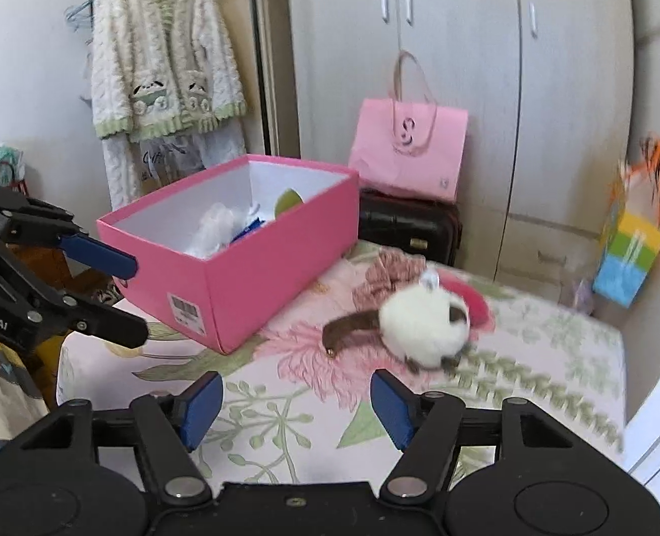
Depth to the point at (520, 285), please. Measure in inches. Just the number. 44.6
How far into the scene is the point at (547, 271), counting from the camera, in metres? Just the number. 1.066
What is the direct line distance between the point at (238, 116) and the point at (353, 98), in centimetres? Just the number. 51.3
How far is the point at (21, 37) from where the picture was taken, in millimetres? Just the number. 918
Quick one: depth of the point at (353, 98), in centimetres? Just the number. 108.3
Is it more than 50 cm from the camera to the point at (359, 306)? no
